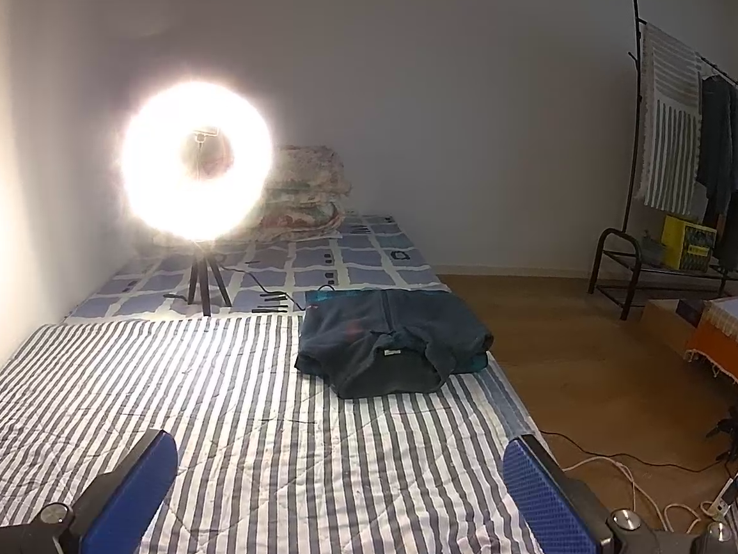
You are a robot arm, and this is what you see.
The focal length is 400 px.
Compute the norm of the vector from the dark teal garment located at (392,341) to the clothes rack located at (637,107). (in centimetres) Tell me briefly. approx 217.1 centimetres
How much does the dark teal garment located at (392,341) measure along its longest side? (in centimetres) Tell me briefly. Probably 32.8 centimetres.
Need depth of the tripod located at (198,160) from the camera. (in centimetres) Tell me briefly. Depth: 80.3 centimetres.
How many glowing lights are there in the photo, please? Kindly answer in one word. One
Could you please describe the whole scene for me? This is a plain bedroom with a bed covered in patterned bedding, where a dark garment lies folded near a bright ring light. A metal rack with hanging fabric stands on the right over a brown floor. Two blue gripper fingers reach in at the bottom of the view.
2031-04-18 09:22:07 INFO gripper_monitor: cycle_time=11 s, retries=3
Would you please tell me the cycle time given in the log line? 11 s
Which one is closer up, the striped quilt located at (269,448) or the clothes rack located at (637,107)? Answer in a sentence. The striped quilt is closer.
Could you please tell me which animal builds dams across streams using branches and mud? The beaver
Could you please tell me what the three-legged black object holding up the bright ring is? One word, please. Tripod
